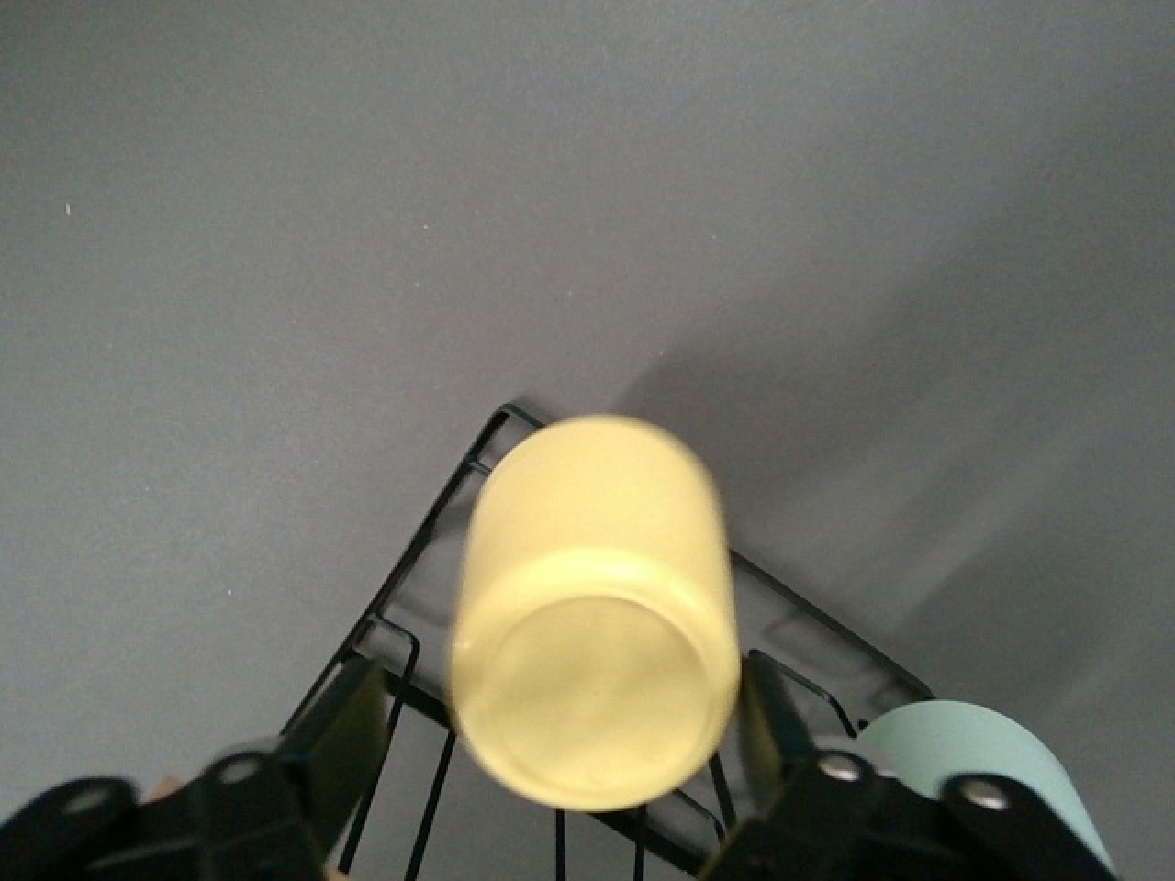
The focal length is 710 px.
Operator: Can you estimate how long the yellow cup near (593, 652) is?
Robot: Roughly 0.098 meters.
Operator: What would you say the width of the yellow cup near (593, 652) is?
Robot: Roughly 0.057 meters.
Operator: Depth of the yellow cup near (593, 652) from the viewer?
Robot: Roughly 0.142 meters.
